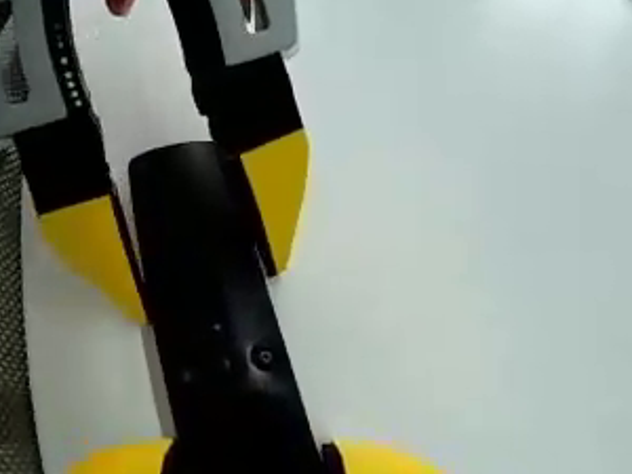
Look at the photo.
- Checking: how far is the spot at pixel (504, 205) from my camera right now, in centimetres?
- Approx. 18.5 centimetres
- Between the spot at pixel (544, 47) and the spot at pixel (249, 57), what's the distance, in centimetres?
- Approx. 24.8 centimetres
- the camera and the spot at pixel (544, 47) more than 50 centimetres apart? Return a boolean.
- False
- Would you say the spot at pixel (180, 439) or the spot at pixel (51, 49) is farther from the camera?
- The spot at pixel (180, 439)
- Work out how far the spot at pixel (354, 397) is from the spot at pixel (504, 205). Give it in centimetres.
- Approx. 10.7 centimetres
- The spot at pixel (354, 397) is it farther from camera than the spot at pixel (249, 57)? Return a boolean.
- True
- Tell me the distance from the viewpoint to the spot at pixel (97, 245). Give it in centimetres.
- Approx. 11.0 centimetres
